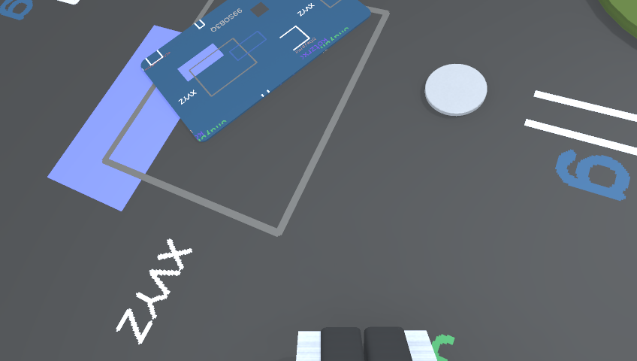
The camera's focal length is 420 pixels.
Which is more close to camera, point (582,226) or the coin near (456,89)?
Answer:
Point (582,226) is in front.
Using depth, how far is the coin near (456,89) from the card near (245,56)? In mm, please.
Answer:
It's about 84 mm.
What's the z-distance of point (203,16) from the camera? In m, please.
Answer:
About 0.185 m from the camera.
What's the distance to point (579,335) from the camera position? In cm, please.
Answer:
Looks like 11.3 cm.
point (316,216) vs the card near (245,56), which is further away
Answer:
It's the card near (245,56).
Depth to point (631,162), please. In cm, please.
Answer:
Looks like 12.9 cm.
